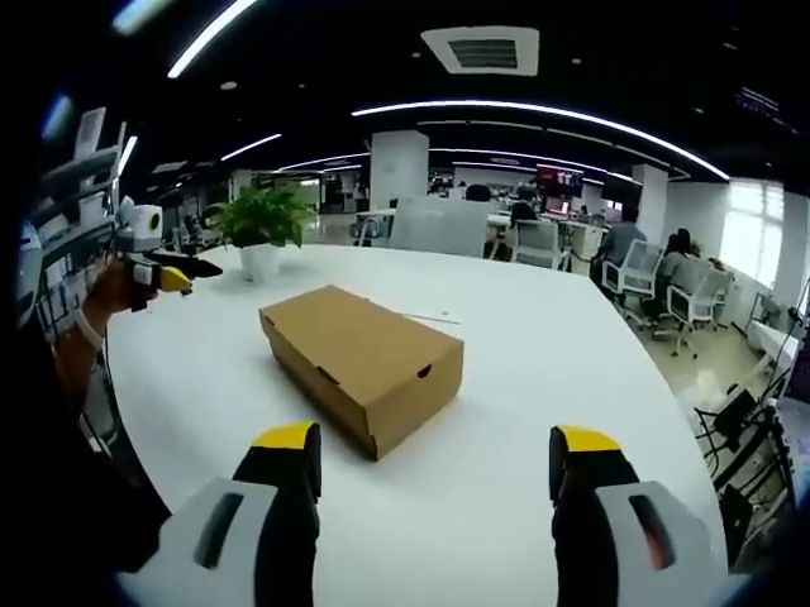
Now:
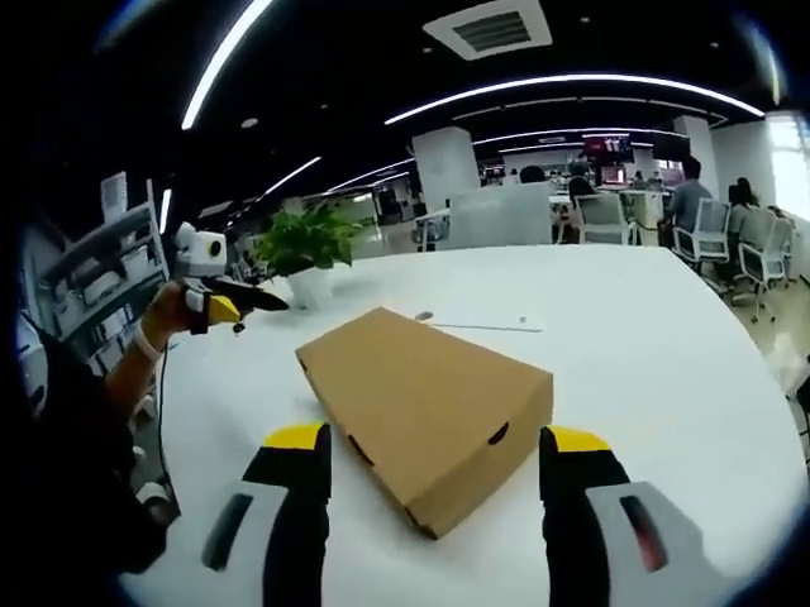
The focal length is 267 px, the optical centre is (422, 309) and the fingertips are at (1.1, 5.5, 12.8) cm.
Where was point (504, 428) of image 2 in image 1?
[428, 367]
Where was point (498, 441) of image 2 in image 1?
[424, 376]
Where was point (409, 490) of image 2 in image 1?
[364, 396]
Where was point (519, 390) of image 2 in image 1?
[438, 346]
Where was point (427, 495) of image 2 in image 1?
[378, 401]
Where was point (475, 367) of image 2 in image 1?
[408, 331]
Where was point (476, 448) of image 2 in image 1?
[410, 375]
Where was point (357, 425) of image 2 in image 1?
[322, 360]
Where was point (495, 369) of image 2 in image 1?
[421, 334]
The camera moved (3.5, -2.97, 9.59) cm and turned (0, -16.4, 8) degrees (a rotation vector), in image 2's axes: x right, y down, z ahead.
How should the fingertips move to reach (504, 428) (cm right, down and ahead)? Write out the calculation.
Same point in image 1: (428, 367)
Lens distortion: too large to triangulate
Estimated depth ~ 17.0 cm
Right of the camera ~ 5.8 cm
Down from the camera ~ 8.4 cm
Offset = (right, down, depth) - fingertips = (5.8, 8.4, 17.0) - (1.1, 5.5, 12.8) = (4.7, 2.9, 4.2) cm
Between the fingers? no
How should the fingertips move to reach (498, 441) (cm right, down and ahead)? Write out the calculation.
Same point in image 1: (424, 376)
Lens distortion: too large to triangulate
Estimated depth ~ 16.9 cm
Right of the camera ~ 5.4 cm
Down from the camera ~ 9.5 cm
Offset = (right, down, depth) - fingertips = (5.4, 9.5, 16.9) - (1.1, 5.5, 12.8) = (4.3, 4.0, 4.1) cm
Between the fingers? no
